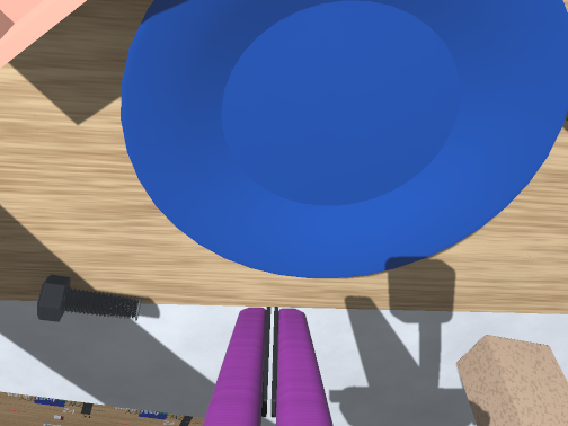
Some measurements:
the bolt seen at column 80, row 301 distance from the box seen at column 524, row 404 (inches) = 12
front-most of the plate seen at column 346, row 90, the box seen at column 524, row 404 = plate
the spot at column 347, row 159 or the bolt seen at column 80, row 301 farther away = bolt seen at column 80, row 301
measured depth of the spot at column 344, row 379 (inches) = 17
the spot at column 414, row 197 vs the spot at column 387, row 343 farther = spot at column 387, row 343
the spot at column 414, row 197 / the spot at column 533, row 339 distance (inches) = 8
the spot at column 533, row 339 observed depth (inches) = 16
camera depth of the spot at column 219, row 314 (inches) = 14
